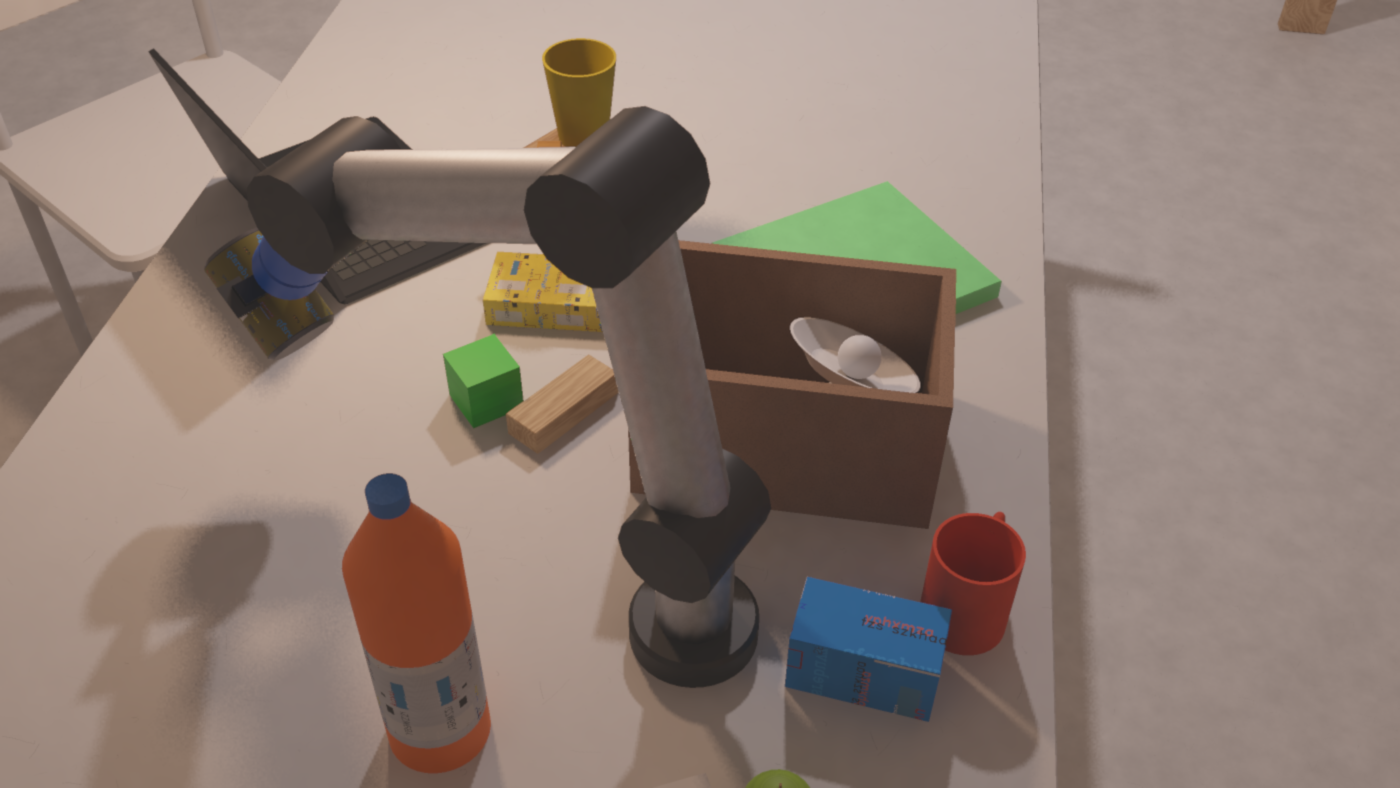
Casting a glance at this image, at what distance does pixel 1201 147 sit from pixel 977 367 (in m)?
1.727

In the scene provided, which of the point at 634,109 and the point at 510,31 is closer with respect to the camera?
the point at 634,109

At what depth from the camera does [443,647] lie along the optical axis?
40.56 inches

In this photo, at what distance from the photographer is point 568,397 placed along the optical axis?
1420 mm

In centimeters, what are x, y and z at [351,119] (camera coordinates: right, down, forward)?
(-28.0, -22.0, 108.7)

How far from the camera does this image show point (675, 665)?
118.2 cm

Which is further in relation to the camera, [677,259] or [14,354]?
[14,354]

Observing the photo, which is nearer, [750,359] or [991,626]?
[991,626]

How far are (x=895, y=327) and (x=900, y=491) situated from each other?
0.193 meters

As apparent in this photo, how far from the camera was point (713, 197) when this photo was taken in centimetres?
172.7

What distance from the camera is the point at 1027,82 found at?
1934mm

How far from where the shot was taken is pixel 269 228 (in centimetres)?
107.8

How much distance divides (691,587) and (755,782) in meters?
0.163

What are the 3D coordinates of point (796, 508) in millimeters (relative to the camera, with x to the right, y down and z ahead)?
(96, 114, 1347)

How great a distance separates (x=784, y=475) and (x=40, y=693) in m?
0.699

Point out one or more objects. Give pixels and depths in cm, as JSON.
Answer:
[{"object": "block", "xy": [562, 403], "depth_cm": 141.4}, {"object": "plate", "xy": [825, 357], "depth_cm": 135.0}]

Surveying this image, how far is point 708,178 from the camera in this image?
95.2 cm

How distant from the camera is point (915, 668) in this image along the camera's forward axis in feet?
3.722
